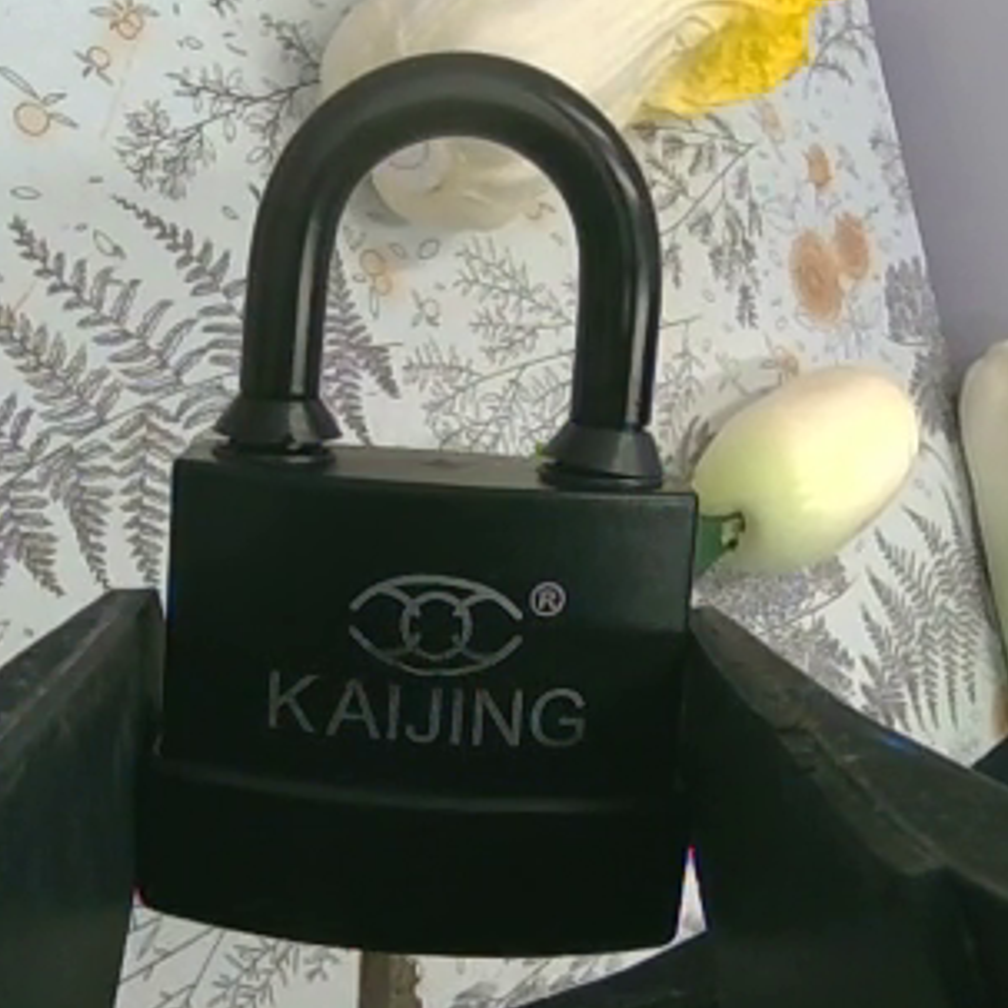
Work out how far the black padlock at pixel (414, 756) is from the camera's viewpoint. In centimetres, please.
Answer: 12.5 centimetres
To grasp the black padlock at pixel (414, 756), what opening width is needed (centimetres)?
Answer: 5.0 centimetres
